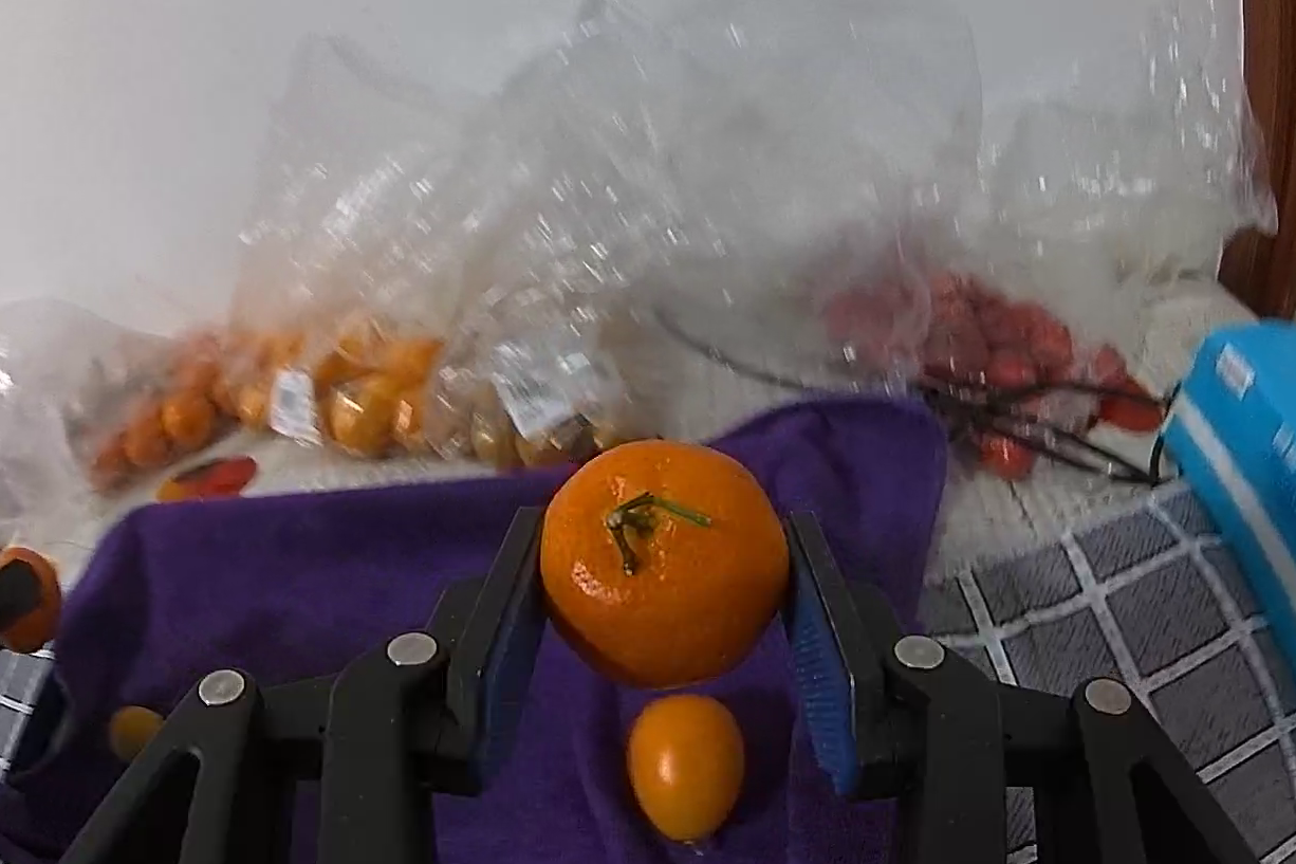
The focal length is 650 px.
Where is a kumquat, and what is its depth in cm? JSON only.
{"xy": [685, 766], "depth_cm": 14.2}
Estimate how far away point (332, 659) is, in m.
0.210
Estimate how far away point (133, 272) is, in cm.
39.4
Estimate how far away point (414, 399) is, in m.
0.315
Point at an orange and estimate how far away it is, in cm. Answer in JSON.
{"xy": [663, 562], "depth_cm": 9.2}
